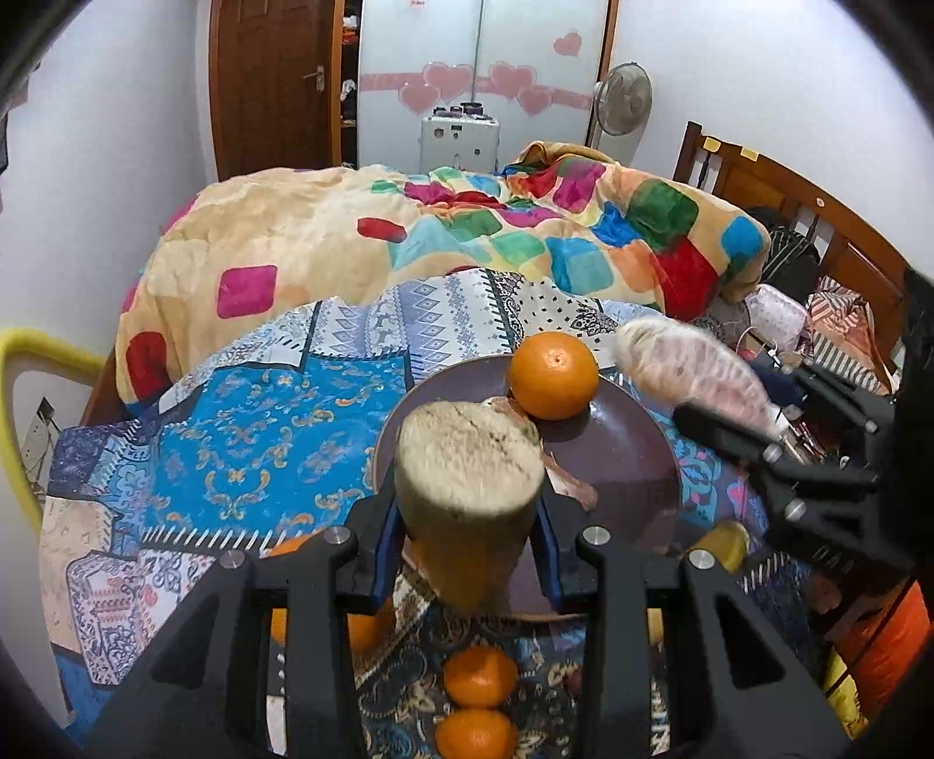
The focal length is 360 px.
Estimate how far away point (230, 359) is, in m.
0.337
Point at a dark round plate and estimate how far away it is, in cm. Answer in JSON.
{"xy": [614, 446], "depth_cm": 23.7}
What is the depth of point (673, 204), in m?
0.571
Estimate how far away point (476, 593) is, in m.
0.113
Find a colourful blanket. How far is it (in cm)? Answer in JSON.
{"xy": [274, 241], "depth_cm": 47.3}
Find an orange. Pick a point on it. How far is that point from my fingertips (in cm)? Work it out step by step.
Where the fingertips would meet: at (467, 470), depth ≈ 13.1 cm
Orange: at (553, 370), depth ≈ 23.0 cm
Forward = object depth - fingertip depth = 23.0 - 13.1 = 9.9 cm
Right of the fingertips ≈ 5.5 cm
Down from the fingertips ≈ -3.9 cm
Straight-line distance = √(forward² + right² + down²) = √(9.9² + 5.5² + (-3.9)²) = 12.0 cm
